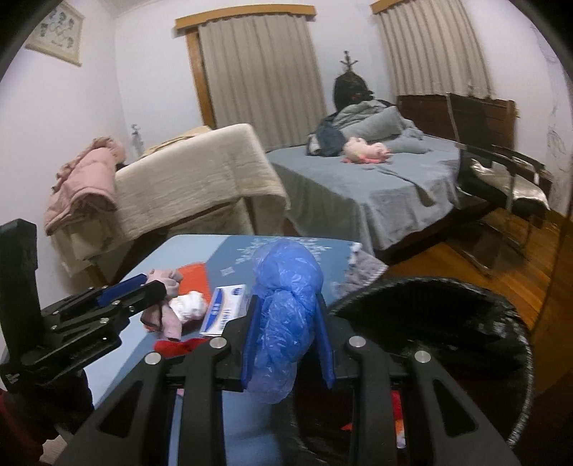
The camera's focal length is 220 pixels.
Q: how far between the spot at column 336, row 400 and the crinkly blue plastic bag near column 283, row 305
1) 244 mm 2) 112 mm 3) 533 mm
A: 1)
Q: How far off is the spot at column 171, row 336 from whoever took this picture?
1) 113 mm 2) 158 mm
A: 2)
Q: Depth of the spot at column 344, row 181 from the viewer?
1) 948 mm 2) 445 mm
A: 1)
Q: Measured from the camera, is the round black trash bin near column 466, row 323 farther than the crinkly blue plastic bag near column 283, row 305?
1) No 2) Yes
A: 2)
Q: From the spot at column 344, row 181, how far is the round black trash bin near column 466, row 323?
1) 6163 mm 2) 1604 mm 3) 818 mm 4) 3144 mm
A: 3)
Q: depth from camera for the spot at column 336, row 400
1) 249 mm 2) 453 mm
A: 1)
